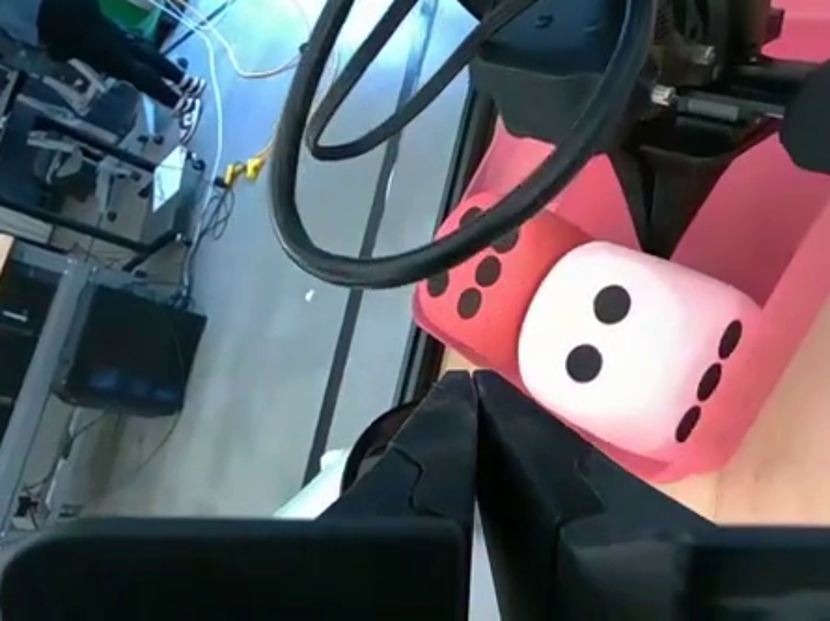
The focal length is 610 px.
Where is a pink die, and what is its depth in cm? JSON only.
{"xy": [635, 325], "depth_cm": 24.9}
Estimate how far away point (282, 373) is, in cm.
218.5
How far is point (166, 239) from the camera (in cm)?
324.7
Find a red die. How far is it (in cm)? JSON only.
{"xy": [472, 301], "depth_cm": 31.6}
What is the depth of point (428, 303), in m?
0.340
